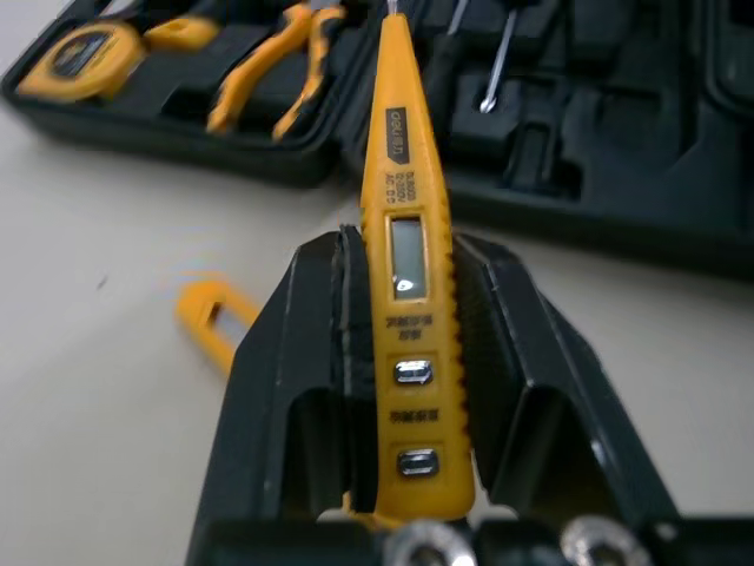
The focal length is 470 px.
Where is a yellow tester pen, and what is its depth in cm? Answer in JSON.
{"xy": [425, 451], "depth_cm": 7.1}
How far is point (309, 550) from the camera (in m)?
0.051
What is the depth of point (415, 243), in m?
0.082
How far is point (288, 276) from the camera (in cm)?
7.2
